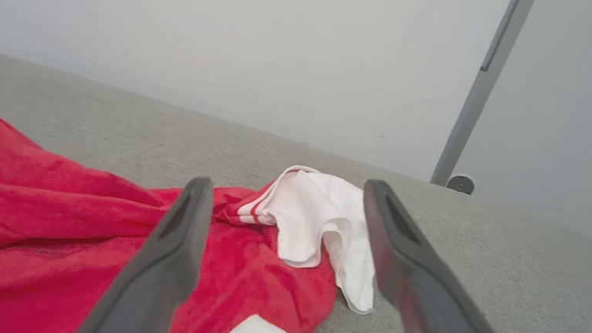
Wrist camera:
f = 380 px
**Question:** Identify the one closer to the camera: the spot at pixel (553, 320) or the spot at pixel (171, 4).
**Answer:** spot at pixel (553, 320)

**Question:** From where this photo was taken, how far away is the spot at pixel (539, 25), in mm? Just the number.
**Answer:** 492

**Question:** the camera and the spot at pixel (480, 261) less than 200 millimeters apart? (Y/N)
**Answer:** N

**Question:** I need to know which is nearer the camera, the spot at pixel (397, 138) or the spot at pixel (1, 103).
**Answer:** spot at pixel (1, 103)

**Question:** Distance, the spot at pixel (480, 261) to the spot at pixel (539, 25), in mm? Just the number.
**Answer:** 351

**Question:** In the actual world, the spot at pixel (1, 103) is how far from the spot at pixel (397, 138), in mm? Just the number.
**Answer:** 520

